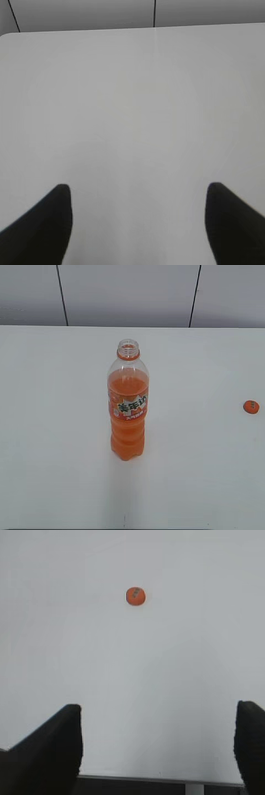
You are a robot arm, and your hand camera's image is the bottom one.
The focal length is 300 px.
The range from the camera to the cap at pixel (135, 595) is 44.7 cm.
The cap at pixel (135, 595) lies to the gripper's left.
